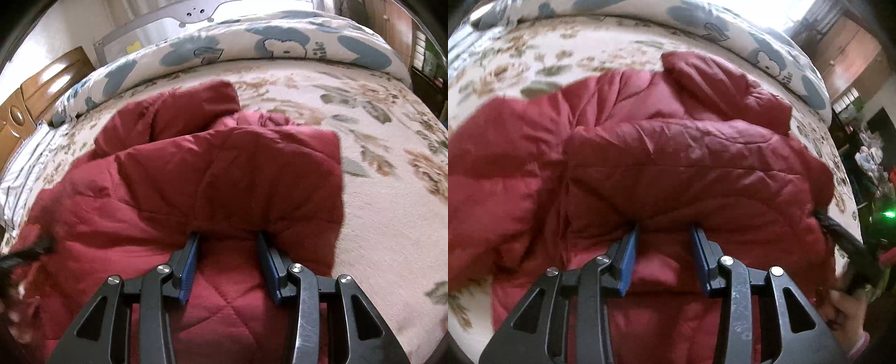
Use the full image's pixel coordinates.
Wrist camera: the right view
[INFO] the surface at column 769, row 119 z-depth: 21.1 cm.
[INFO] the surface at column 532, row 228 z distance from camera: 8.6 cm.
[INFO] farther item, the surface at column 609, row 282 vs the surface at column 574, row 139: The surface at column 574, row 139.
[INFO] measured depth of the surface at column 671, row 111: 15.8 cm.
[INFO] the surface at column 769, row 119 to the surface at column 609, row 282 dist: 27.4 cm.
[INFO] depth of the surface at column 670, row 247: 10.4 cm.
